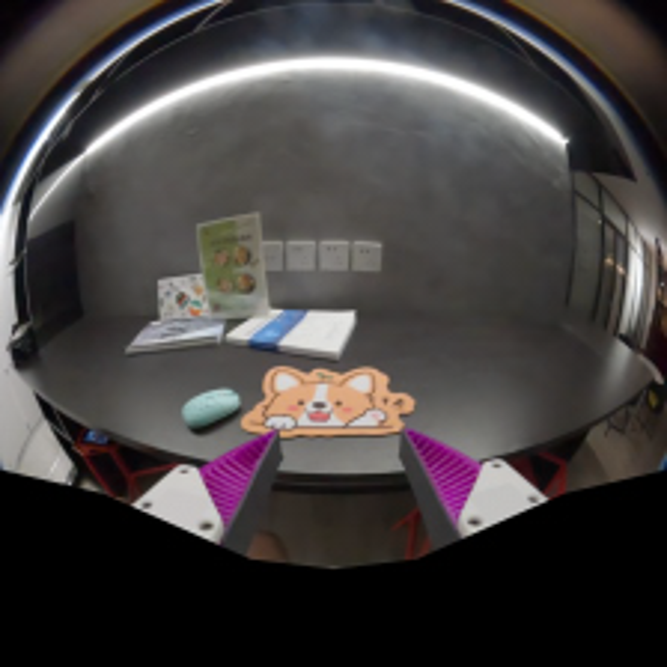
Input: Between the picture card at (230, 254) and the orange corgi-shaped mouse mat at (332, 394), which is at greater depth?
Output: picture card
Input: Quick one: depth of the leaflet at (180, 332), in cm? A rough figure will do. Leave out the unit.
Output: 67
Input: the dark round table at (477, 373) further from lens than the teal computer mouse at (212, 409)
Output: yes
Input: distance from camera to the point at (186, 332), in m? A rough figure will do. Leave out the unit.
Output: 0.67
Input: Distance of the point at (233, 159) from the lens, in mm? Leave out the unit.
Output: 663
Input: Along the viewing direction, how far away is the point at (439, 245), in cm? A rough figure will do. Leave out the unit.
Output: 77
